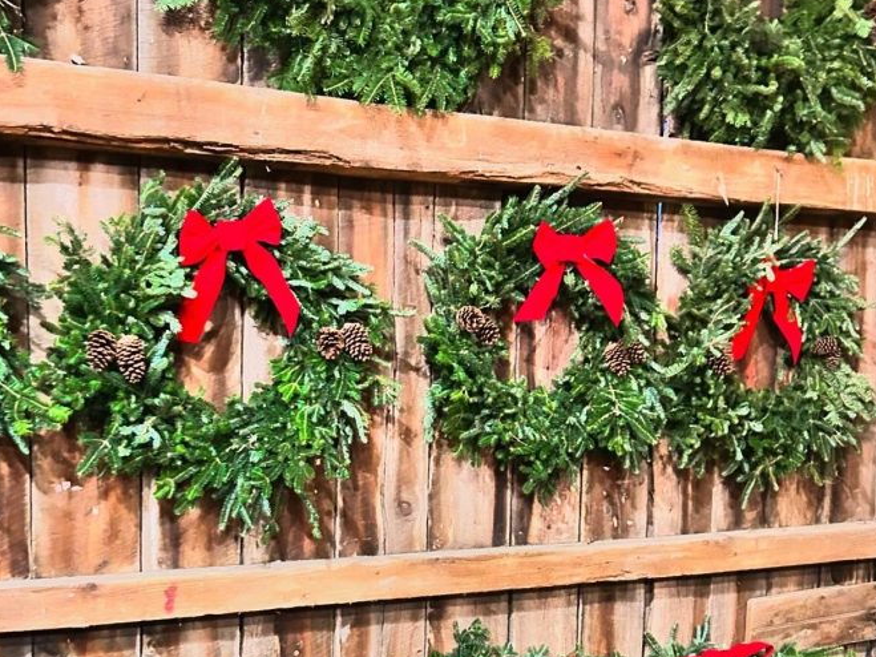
Question: need width of the evergreen wreath located at (186, 419)
Measure in m.
Answer: 0.52 m

